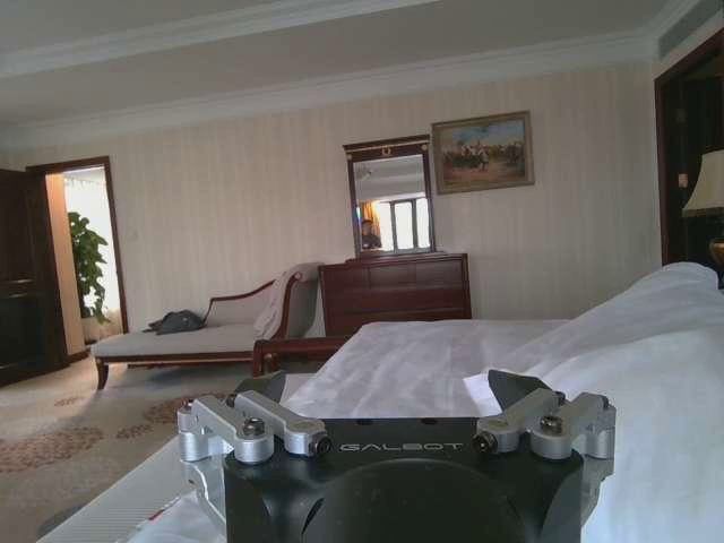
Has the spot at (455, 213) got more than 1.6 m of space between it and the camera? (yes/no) Yes.
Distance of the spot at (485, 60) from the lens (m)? Approximately 3.64 m.
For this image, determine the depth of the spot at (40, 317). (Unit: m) Approximately 4.40 m.
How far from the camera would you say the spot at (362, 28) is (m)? Approximately 3.03 m.
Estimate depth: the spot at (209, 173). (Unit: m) Approximately 4.11 m.
